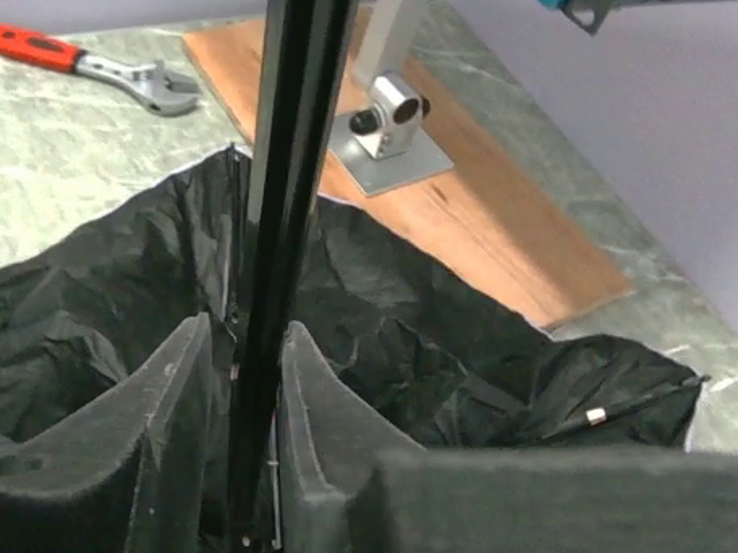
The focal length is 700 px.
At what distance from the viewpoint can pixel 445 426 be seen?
16.20 inches

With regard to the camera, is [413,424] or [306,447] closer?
[306,447]

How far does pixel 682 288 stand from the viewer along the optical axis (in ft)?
2.13

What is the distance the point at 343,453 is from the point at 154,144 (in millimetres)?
585

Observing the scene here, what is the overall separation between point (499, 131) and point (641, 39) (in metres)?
0.15

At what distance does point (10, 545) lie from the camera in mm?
45

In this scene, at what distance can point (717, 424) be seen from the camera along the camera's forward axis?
0.57 metres

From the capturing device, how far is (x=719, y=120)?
60.3 centimetres

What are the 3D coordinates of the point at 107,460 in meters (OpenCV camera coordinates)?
(-0.029, 0.020, 0.075)

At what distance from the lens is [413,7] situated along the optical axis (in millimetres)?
573

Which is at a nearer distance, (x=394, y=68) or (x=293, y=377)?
(x=293, y=377)

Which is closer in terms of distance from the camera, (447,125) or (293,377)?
(293,377)

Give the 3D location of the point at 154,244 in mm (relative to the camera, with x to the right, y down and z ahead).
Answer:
(-131, -19, 416)

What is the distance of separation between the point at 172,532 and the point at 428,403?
0.32m

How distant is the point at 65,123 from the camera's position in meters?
0.60

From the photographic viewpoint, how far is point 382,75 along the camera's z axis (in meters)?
0.61

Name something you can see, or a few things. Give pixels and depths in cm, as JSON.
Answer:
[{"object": "adjustable wrench", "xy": [80, 54], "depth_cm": 64.8}, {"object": "metal stand", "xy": [389, 107], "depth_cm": 59.9}]

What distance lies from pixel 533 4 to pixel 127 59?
0.42 m
